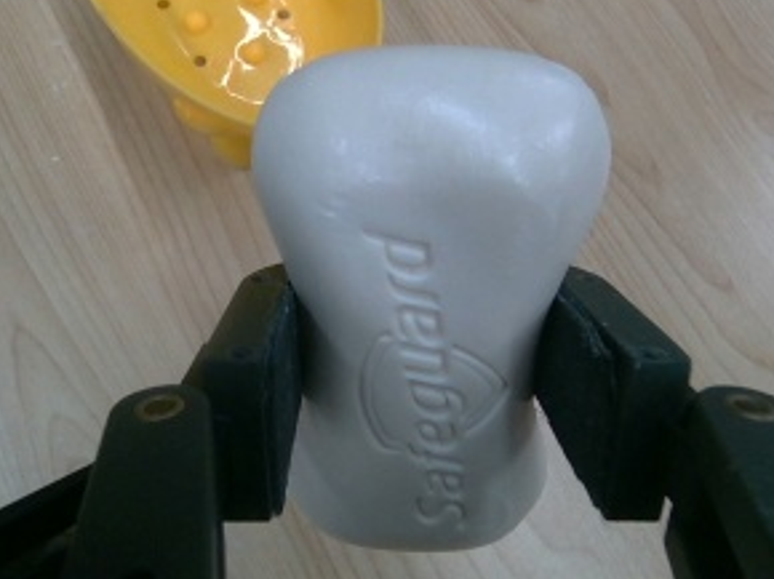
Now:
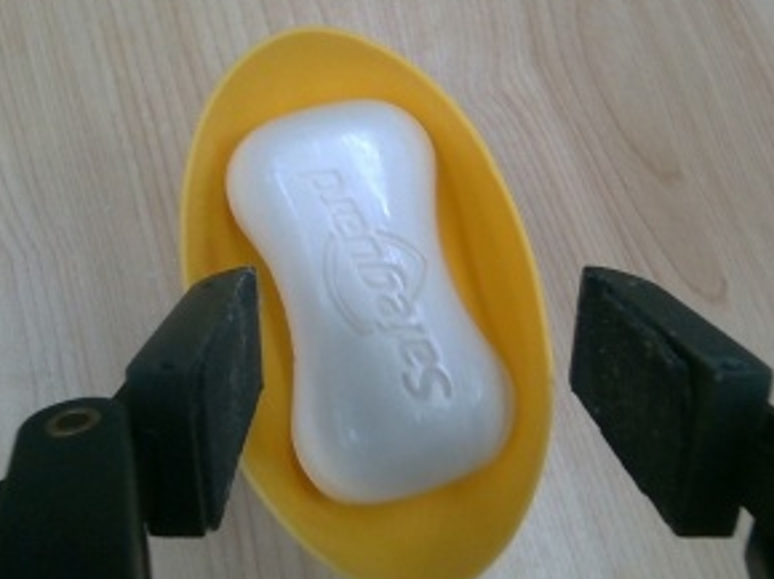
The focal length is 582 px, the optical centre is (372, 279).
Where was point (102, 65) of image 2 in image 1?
out of view
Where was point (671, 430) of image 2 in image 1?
on the gripper
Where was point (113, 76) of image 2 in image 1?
out of view
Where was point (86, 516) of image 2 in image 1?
on the gripper
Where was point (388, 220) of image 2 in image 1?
moved
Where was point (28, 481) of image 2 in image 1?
on the gripper
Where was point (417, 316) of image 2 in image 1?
moved
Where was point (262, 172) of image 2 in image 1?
moved
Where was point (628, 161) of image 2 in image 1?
out of view
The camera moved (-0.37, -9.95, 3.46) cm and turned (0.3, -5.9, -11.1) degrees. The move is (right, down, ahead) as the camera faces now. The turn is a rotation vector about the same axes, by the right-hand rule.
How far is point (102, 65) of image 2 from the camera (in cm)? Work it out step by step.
Match in image 1: out of view, so can't triangulate
Depth ≈ 19.5 cm
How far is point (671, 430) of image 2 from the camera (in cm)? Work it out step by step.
Match in image 1: it moves with the camera, so can't triangulate
Depth ≈ 7.5 cm
